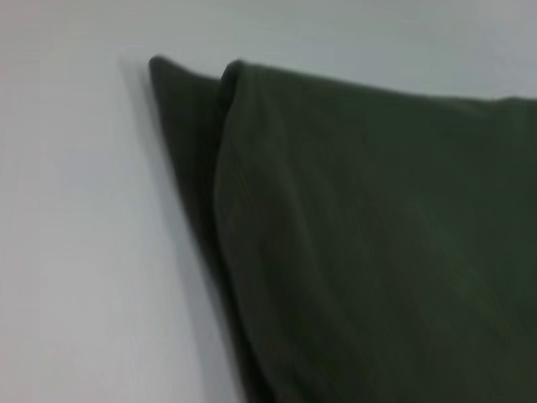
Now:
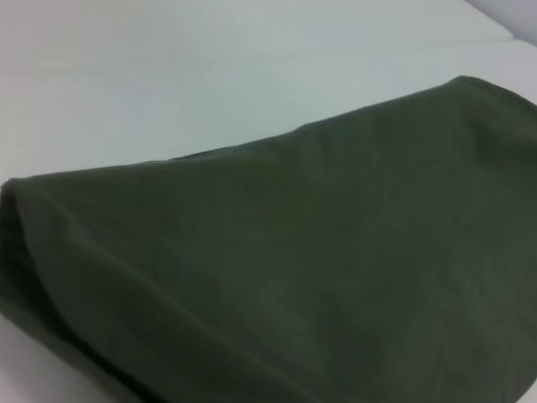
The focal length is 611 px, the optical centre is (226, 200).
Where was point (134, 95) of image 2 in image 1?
[378, 66]
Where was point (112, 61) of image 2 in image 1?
[364, 24]
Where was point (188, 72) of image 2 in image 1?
[436, 56]
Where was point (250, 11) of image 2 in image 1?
[512, 8]
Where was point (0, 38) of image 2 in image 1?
out of view
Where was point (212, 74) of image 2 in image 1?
[460, 65]
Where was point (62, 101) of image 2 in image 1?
[311, 52]
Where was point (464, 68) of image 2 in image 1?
out of view
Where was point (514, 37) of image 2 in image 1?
out of view
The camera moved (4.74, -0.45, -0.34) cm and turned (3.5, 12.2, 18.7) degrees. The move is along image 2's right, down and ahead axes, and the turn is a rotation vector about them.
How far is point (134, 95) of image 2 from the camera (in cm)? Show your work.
Same point in image 1: (378, 66)
Lens distortion: small
Without the rotation = (378, 66) rotated by (-3.5, -12.2, -18.7) degrees = (203, 87)
Parallax in x = 203 − 134 = 69 px
Pixels from centre = 203 − 226 = -23 px
Depth = (focal length × move right − pixels from centre × move ahead) ÷ parallax = (611 × 4.74 − (-23) × (-0.34)) ÷ 69 = (2896.14 − 7.82) ÷ 69 = 2888.32 ÷ 69 = 41.9 cm
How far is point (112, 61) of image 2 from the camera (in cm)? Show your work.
Same point in image 1: (364, 24)
Lens distortion: small
Without the rotation = (364, 24) rotated by (-3.5, -12.2, -18.7) degrees = (177, 53)
Parallax in x = 177 − 112 = 65 px
Pixels from centre = 177 − 226 = -49 px
Depth = (focal length × move right − pixels from centre × move ahead) ÷ parallax = (611 × 4.74 − (-49) × (-0.34)) ÷ 65 = (2896.14 − 16.66) ÷ 65 = 2879.48 ÷ 65 = 44.3 cm
